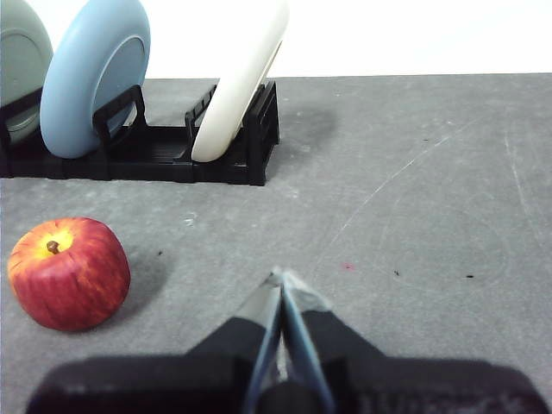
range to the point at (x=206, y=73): 30.2 in
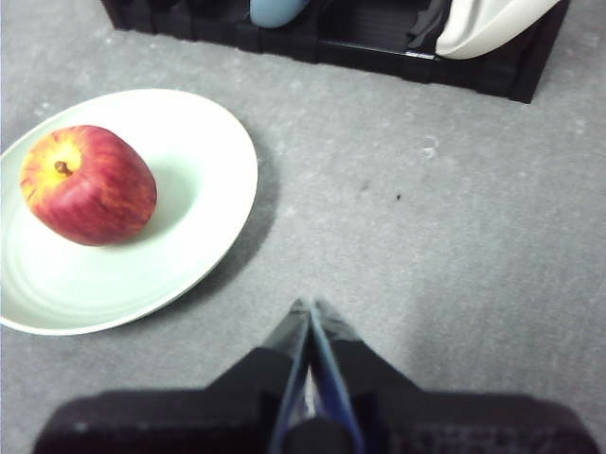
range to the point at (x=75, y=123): 13.2 in
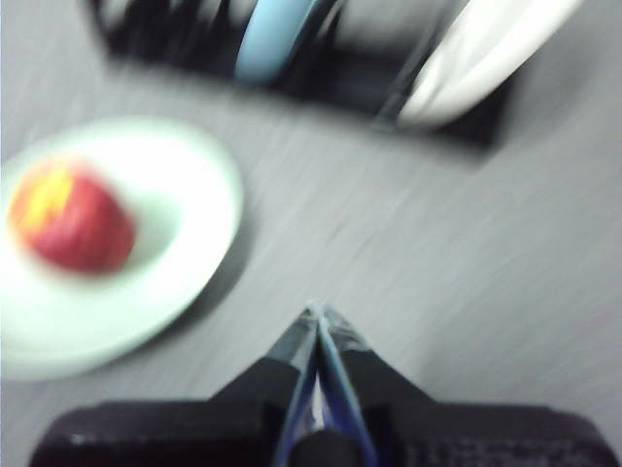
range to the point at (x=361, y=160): 15.0 in
